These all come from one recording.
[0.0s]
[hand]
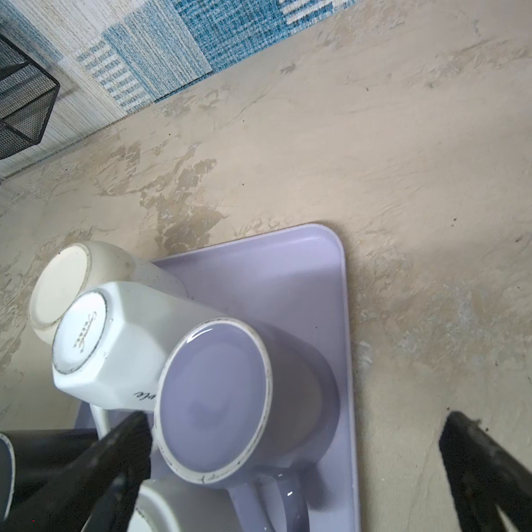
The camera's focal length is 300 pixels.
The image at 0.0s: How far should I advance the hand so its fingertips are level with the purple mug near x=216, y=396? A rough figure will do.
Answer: 2 inches
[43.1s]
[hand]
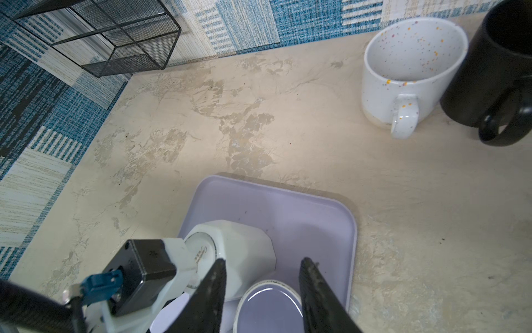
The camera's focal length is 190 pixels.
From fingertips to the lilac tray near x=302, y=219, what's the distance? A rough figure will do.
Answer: 7 inches
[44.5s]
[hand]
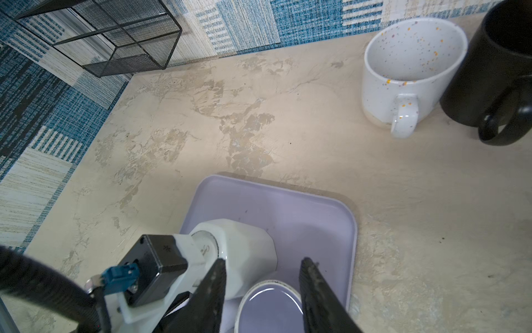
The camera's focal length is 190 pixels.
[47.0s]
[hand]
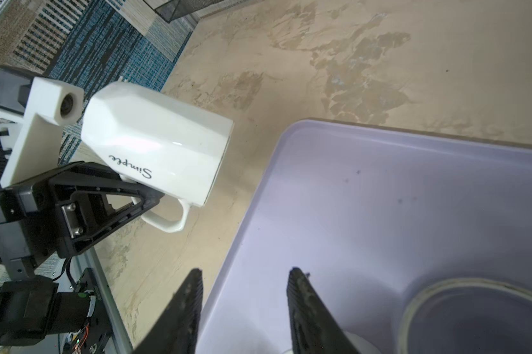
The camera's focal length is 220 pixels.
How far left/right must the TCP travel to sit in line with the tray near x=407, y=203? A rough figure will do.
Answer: right 6 inches
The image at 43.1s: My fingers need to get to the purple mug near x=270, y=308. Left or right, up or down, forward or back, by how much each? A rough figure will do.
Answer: right 0 inches, then down 4 inches, then forward 1 inch
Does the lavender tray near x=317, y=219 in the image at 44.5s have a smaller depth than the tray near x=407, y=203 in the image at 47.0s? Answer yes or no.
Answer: no
